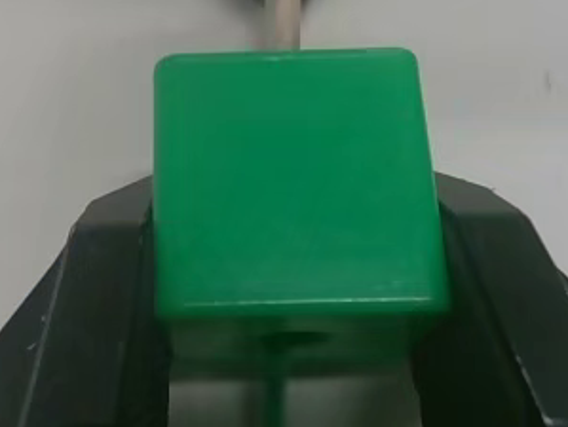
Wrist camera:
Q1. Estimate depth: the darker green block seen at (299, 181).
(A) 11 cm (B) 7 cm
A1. (B)

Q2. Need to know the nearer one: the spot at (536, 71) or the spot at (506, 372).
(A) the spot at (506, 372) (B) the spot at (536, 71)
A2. (A)

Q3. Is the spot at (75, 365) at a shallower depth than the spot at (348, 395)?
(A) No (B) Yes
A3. (B)

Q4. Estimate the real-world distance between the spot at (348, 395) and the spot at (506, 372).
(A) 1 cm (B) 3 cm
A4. (B)

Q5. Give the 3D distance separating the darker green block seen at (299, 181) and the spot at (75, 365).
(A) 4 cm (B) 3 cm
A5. (B)

